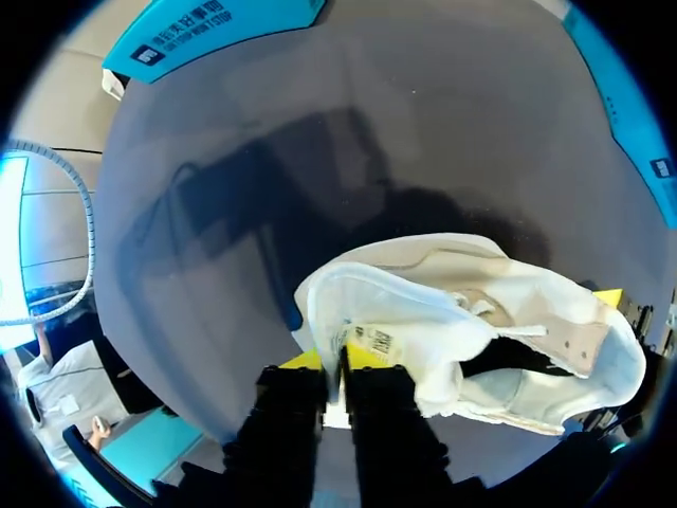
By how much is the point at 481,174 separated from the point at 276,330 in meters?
0.217

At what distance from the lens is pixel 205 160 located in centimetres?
18.8

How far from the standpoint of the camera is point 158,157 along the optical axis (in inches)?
8.22

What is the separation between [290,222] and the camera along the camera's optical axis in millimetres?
175

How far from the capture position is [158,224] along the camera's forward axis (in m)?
0.218

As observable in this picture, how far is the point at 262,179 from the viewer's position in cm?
17.6

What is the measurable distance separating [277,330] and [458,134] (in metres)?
0.226

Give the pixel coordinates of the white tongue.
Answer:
(380, 318)

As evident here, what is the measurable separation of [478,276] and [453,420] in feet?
0.558

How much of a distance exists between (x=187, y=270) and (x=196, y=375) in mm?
155

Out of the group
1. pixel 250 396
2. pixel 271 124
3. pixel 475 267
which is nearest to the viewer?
pixel 475 267

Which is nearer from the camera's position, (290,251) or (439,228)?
(439,228)

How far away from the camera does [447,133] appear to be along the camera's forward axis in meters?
0.137

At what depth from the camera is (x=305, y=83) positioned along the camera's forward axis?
0.156 m

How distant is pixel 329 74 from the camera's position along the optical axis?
0.491 ft

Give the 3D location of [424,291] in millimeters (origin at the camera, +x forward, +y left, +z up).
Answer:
(94, -40, -15)

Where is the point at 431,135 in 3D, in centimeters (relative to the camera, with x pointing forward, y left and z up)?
(14.1, -7.2, 9.4)

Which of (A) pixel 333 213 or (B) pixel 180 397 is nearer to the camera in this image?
(A) pixel 333 213
